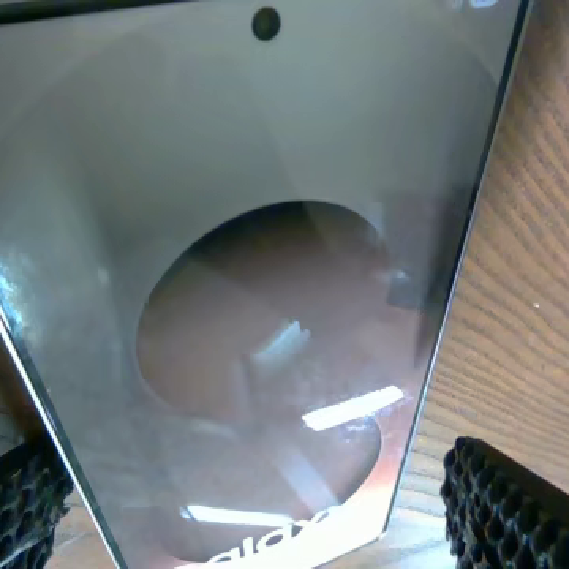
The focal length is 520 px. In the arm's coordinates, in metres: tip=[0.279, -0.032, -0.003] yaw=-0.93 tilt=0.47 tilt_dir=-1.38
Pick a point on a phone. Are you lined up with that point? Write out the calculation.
Phone: pixel (206, 158)
Spot straight below the gripper: (232, 434)
Error right in the picture ≈ -0.003 m
Error up in the picture ≈ 0.058 m
Picture right, in the arm's axes = (cos(yaw), sin(yaw)) = (cos(-0.93), sin(-0.93)) = (0.598, -0.802)
Picture up, in the arm's axes = (-sin(yaw), cos(yaw)) = (0.802, 0.598)
Move = error right × picture right + error up × picture up = -0.003 × (0.598, -0.802) + 0.058 × (0.802, 0.598) = (0.045, 0.037) m
Target = tip + move = (0.279, -0.032) + (0.045, 0.037) = (0.324, 0.005) m
Length of the move = √(0.045² + 0.037²) = 0.058 m
Lined up (within 0.02 m)? 0.058 ≥ 0.02, so no
